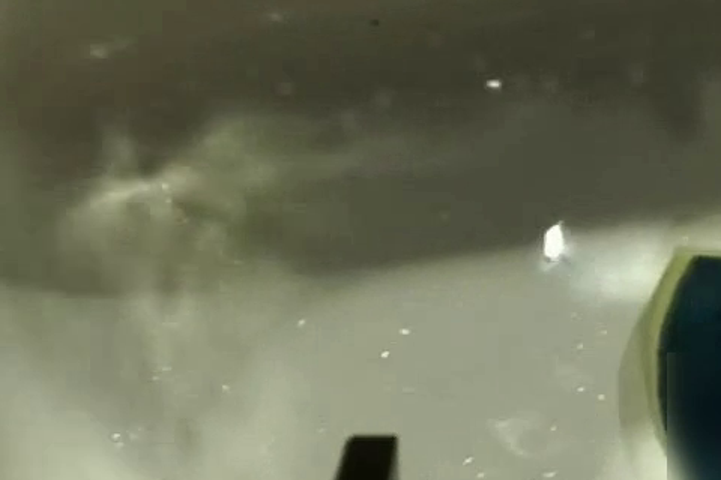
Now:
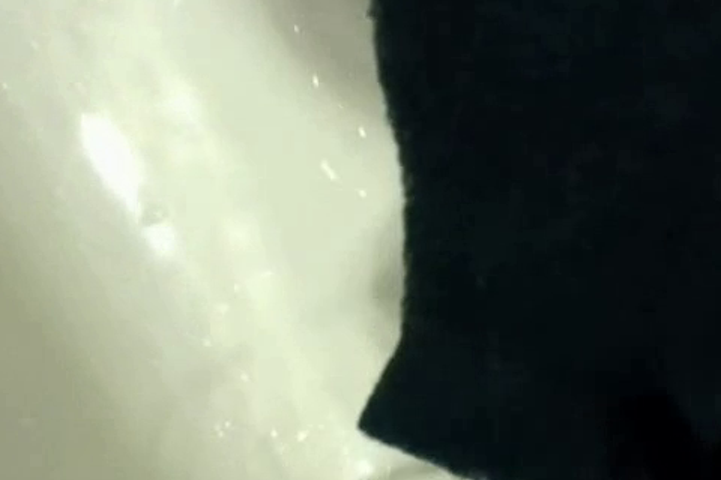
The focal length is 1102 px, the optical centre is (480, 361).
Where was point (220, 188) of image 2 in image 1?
out of view
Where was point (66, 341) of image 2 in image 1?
out of view
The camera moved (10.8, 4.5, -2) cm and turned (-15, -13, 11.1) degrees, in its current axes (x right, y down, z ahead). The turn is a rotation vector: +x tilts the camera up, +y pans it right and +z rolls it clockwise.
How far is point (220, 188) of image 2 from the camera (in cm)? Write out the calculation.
Match in image 1: out of view, so can't triangulate
Estimated depth ≈ 34.8 cm
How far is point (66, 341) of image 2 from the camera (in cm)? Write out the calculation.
Match in image 1: out of view, so can't triangulate
Estimated depth ≈ 35.6 cm
